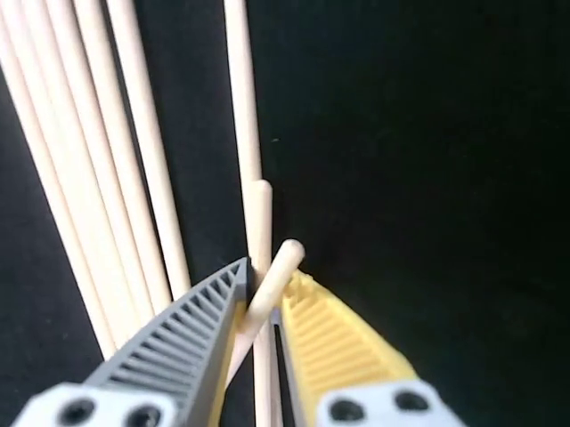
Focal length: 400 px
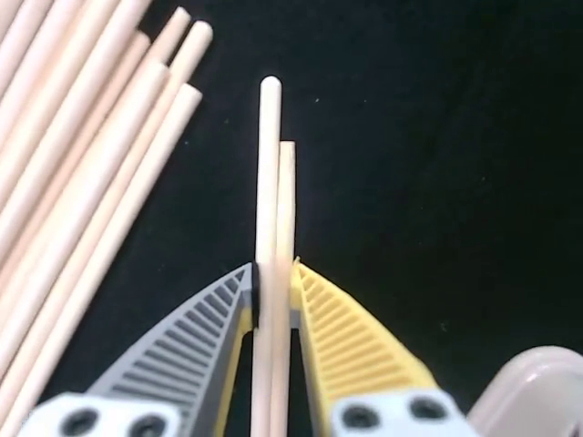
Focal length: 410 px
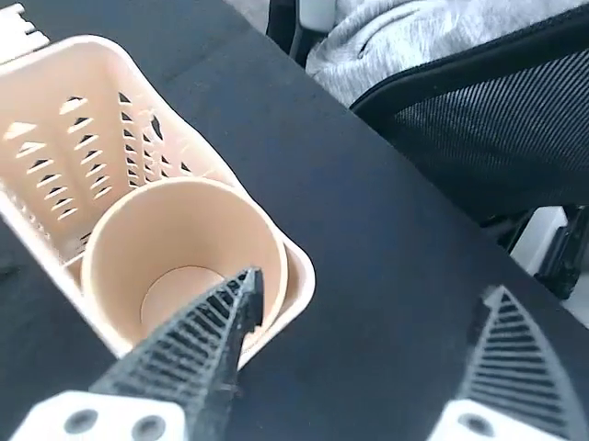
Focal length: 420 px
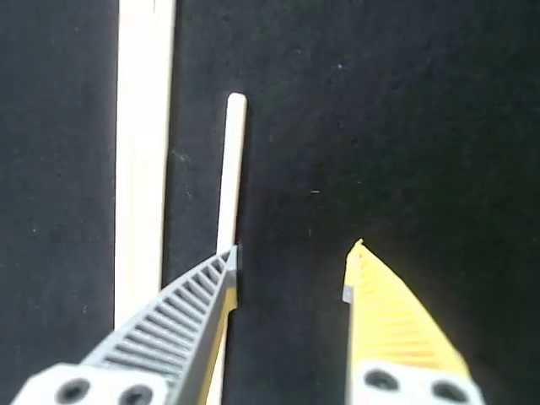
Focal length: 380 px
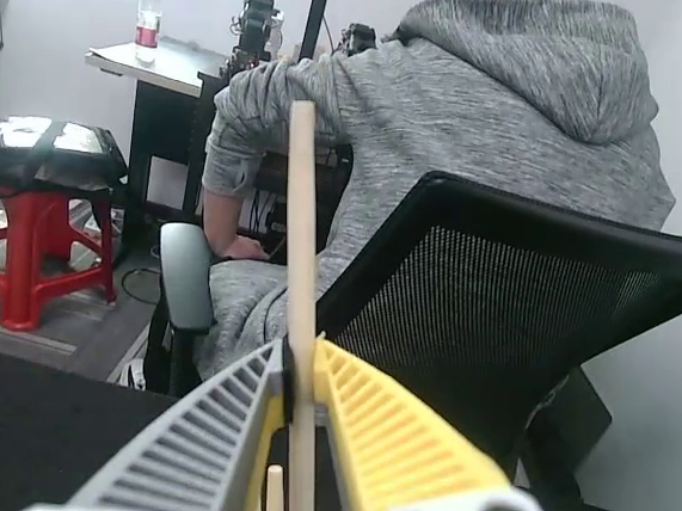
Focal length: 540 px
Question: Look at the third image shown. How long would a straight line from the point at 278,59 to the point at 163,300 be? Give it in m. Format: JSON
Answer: {"value_m": 0.256}

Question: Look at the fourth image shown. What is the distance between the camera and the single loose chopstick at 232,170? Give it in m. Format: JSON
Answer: {"value_m": 0.132}

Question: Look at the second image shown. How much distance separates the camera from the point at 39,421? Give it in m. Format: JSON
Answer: {"value_m": 0.070}

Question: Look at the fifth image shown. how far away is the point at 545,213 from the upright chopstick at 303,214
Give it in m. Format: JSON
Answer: {"value_m": 0.287}

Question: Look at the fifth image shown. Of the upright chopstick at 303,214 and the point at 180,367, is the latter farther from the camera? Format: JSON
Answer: {"value": true}

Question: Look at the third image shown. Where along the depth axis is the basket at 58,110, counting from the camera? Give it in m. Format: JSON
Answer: {"value_m": 0.209}

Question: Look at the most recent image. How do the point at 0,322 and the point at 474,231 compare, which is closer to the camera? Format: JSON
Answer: {"value": "point at 474,231"}

